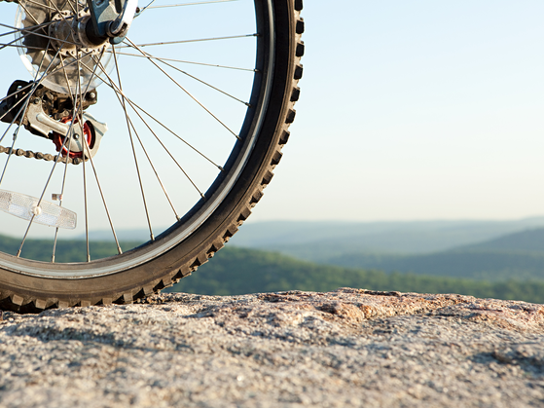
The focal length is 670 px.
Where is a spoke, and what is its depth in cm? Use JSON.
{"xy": [95, 172], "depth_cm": 80.8}
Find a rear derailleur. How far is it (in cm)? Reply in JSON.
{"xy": [54, 118], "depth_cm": 83.6}
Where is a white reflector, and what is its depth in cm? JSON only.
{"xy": [32, 208], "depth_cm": 75.2}
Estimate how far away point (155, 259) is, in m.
0.743
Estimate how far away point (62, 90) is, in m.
0.815
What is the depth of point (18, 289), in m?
0.680
